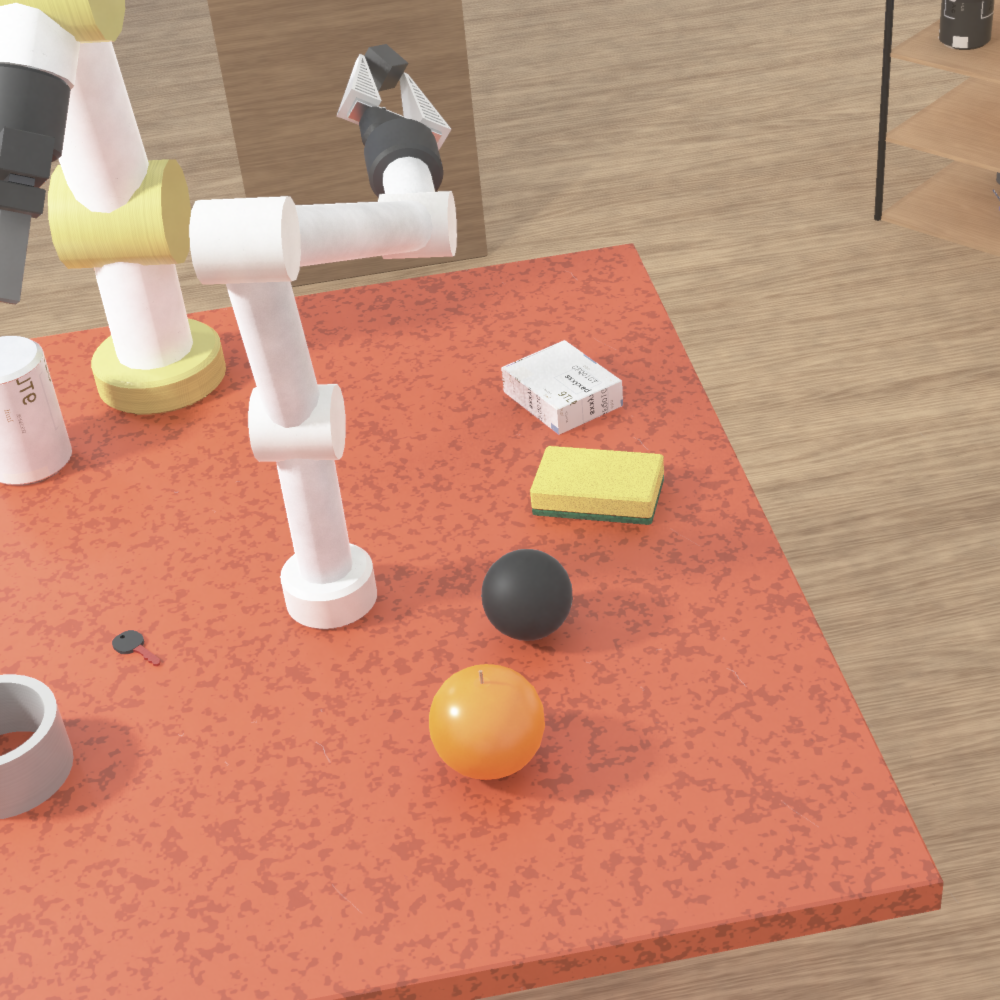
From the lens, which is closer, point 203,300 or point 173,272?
point 173,272

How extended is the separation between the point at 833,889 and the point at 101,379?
81.9cm

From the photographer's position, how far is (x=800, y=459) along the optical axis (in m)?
2.40

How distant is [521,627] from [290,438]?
21.2 centimetres

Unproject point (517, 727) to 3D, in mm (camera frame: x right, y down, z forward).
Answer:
(11, 147, 1090)

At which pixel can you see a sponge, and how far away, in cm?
(598, 485), 133.5 cm

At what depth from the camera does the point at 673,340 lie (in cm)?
154.2

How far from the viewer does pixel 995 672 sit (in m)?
2.03

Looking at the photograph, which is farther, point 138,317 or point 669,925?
point 138,317

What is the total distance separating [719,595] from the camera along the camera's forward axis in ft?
4.12

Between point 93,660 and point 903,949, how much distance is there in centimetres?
92.0

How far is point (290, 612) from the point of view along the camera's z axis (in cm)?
127.2

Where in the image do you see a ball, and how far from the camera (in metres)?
(527, 594), 1.192 metres

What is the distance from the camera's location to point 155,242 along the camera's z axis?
4.669ft

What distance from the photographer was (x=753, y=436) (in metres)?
2.46

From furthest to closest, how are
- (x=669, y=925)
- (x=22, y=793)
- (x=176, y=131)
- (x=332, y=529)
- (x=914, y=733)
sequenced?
(x=176, y=131)
(x=914, y=733)
(x=332, y=529)
(x=22, y=793)
(x=669, y=925)

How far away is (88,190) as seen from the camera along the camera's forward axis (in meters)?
1.40

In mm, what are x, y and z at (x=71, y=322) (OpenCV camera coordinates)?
(-736, -305, 2891)

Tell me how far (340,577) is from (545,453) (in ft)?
0.72
